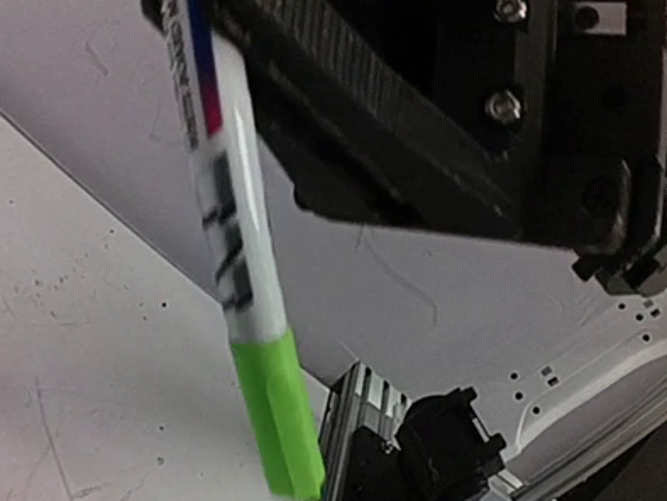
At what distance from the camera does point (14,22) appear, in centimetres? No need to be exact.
56 cm from the camera.
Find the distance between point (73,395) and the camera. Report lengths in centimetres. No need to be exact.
40 cm.
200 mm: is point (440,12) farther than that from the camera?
Nope.
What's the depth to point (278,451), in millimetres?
Roughly 92 mm.
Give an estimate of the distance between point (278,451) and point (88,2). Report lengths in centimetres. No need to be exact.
60 cm
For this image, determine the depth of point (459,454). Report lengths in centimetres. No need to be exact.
Point (459,454) sits about 42 cm away.
